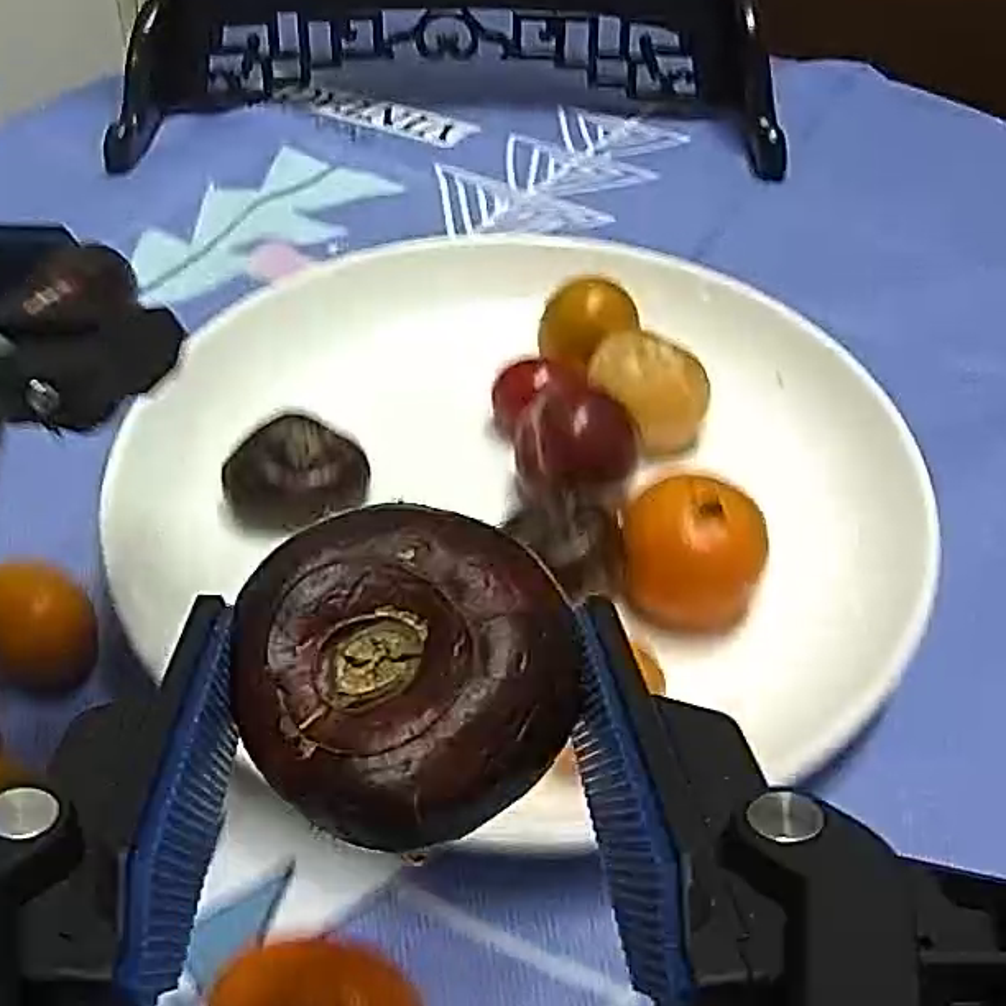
Width of the dark brown fruit at pixel x=405, y=684 please.
0.038 meters
How distant is the dark brown fruit at pixel x=405, y=684 from the white plate at pixel x=387, y=342?
0.283 meters
Who's closer to the camera, the white plate at pixel x=387, y=342 or the dark brown fruit at pixel x=405, y=684?
the dark brown fruit
